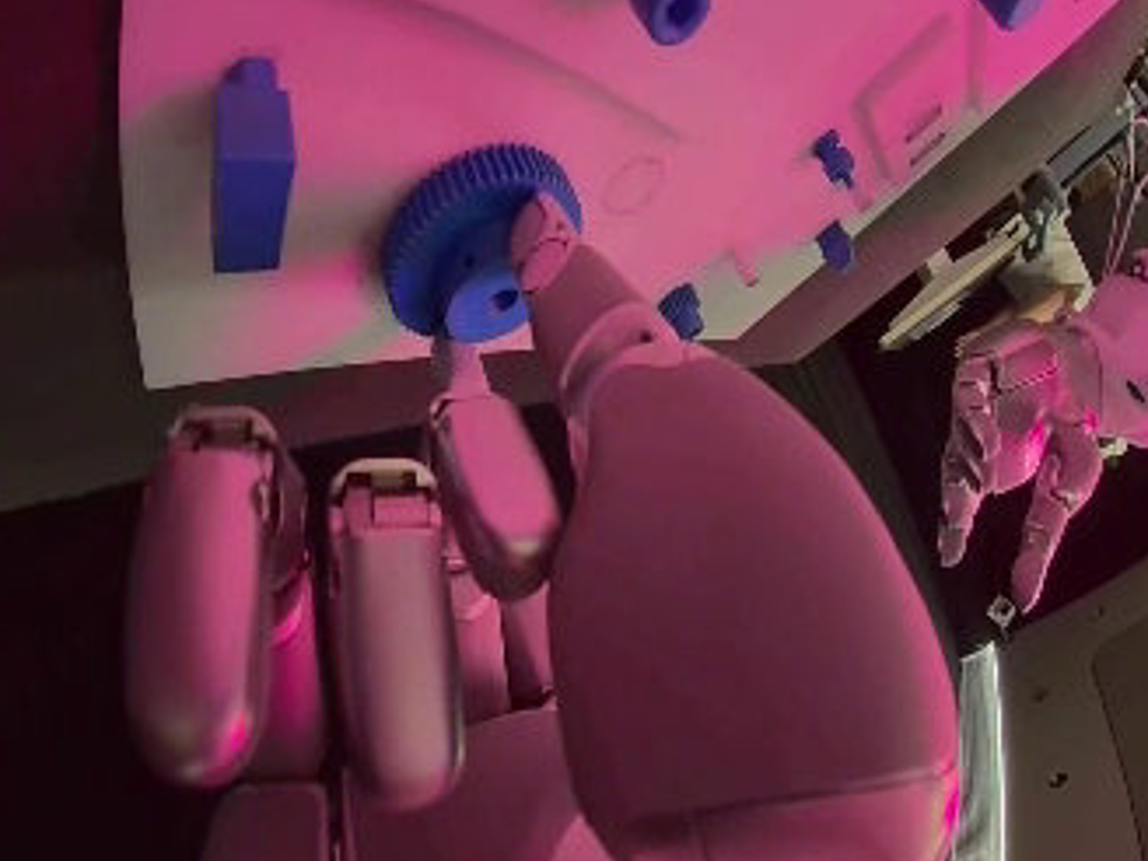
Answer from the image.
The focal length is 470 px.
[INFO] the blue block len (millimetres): 31
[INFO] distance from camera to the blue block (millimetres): 55
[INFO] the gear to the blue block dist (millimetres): 64
